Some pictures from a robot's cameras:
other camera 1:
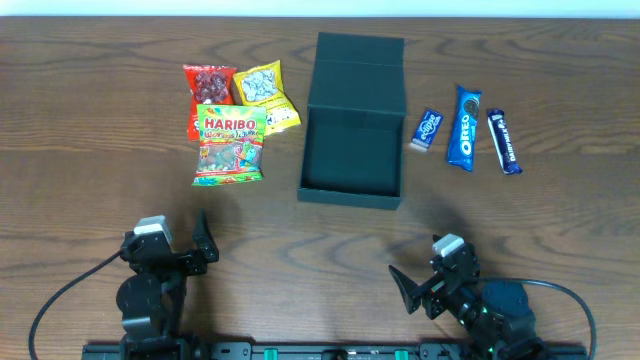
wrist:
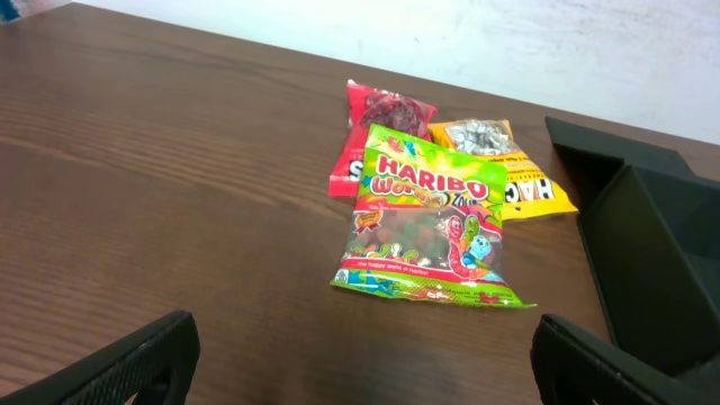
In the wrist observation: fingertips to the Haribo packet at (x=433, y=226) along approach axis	192 mm
